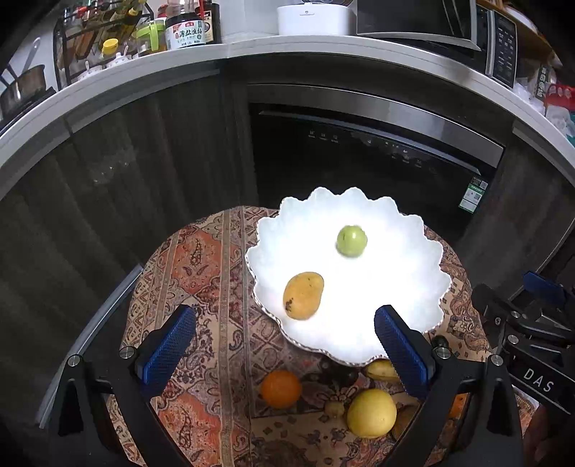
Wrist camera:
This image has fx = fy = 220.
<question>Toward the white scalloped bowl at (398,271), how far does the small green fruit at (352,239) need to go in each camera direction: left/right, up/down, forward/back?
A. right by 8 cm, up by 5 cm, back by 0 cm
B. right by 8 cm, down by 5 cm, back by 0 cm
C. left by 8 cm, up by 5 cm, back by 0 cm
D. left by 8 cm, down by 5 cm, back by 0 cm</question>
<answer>B</answer>
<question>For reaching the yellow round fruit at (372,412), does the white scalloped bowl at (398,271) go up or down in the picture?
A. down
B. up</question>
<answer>A</answer>
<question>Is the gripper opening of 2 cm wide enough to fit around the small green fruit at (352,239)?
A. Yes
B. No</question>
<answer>B</answer>
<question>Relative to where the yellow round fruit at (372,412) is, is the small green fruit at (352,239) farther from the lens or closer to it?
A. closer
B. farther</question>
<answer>B</answer>
